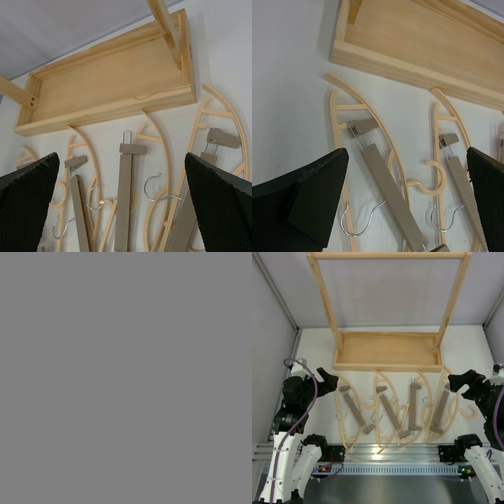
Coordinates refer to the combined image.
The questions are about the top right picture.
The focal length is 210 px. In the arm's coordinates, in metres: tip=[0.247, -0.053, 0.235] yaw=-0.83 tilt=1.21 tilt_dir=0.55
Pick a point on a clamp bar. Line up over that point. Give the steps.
Clamp bar: pixel (388, 186)
Going straight down, the gripper lands at: (347, 173)
Offset right in the picture ≈ 0.063 m
Offset up in the picture ≈ -0.022 m
Picture right, in the arm's axes = (cos(yaw), sin(yaw)) = (cos(-0.83), sin(-0.83)) = (0.675, -0.738)
Picture up, in the arm's axes = (-sin(yaw), cos(yaw)) = (0.738, 0.675)
Move = offset right · picture right + offset up · picture up = 0.063 · (0.675, -0.738) + (-0.022) · (0.738, 0.675) = (0.026, -0.061) m
Target = tip + move = (0.247, -0.053) + (0.026, -0.061) = (0.273, -0.114) m
Distance to move = √(0.026² + (-0.061)²) = 0.066 m
Lined up already (within 0.02 m)? 0.066 ≥ 0.02, so no
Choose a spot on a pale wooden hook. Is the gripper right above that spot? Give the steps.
Pale wooden hook: pixel (443, 181)
Going straight down, the gripper lands at: (347, 173)
Offset right in the picture ≈ 0.185 m
Offset up in the picture ≈ -0.011 m
Picture right, in the arm's axes = (cos(yaw), sin(yaw)) = (cos(-0.83), sin(-0.83)) = (0.675, -0.738)
Picture up, in the arm's axes = (-sin(yaw), cos(yaw)) = (0.738, 0.675)
Move = offset right · picture right + offset up · picture up = 0.185 · (0.675, -0.738) + (-0.011) · (0.738, 0.675) = (0.117, -0.144) m
Target = tip + move = (0.247, -0.053) + (0.117, -0.144) = (0.364, -0.197) m
Distance to move = √(0.117² + (-0.144)²) = 0.186 m
Lined up (within 0.02 m)? 0.186 ≥ 0.02, so no
